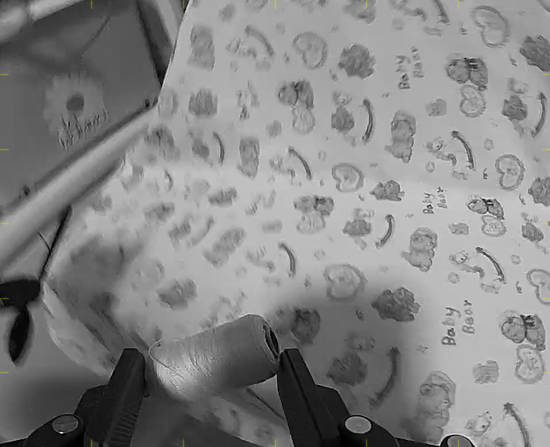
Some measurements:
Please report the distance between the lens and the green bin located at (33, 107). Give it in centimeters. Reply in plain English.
Around 41.6 centimetres.
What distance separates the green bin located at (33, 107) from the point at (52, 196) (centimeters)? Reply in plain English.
Roughly 14.3 centimetres.
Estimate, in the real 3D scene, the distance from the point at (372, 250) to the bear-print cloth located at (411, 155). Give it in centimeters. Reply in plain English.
Best guess: 10.8 centimetres.
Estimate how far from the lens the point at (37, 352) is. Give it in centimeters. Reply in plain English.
Looks like 44.9 centimetres.
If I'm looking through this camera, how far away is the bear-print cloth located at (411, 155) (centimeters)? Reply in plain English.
I'd estimate 31.3 centimetres.
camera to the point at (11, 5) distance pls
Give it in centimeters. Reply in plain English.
Roughly 31.3 centimetres.
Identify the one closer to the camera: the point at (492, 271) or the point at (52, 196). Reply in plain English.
The point at (492, 271) is closest.
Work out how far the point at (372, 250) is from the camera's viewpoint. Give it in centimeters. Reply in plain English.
Maybe 27.3 centimetres.
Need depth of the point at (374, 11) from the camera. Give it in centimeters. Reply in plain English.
Roughly 25.3 centimetres from the viewpoint.
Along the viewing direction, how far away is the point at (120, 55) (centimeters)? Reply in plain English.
It's 52.7 centimetres away.
